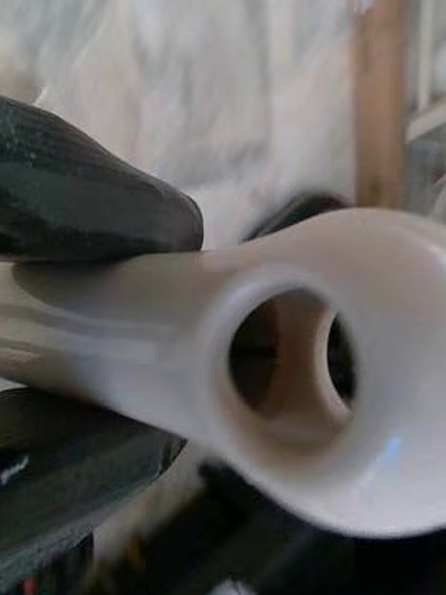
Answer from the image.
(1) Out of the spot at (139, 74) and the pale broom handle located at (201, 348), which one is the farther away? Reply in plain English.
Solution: Ranking the spot at (139, 74) and the pale broom handle located at (201, 348) by depth, the farther comes out as the spot at (139, 74).
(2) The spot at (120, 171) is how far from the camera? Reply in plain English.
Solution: The estimated depth of the spot at (120, 171) from the camera is 71 millimetres.
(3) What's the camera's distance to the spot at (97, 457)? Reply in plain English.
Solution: In camera coordinates, the spot at (97, 457) has a depth of 71 millimetres.
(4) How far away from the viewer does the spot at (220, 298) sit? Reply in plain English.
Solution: In camera coordinates, the spot at (220, 298) has a depth of 61 millimetres.
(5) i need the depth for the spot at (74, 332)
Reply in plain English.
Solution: The z-distance from the camera to the spot at (74, 332) is 75 millimetres.
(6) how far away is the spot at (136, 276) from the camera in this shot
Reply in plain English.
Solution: Relative to the camera, the spot at (136, 276) sits at a depth of 71 millimetres.
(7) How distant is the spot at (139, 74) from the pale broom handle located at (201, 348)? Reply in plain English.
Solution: Measured in 3D, the distance from the pale broom handle located at (201, 348) to the spot at (139, 74) is 972 millimetres.
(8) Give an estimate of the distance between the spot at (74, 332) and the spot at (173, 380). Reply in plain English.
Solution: distance from the spot at (74, 332) to the spot at (173, 380) is roughly 18 millimetres
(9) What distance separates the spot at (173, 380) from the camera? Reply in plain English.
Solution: The depth of the spot at (173, 380) is 64 millimetres.
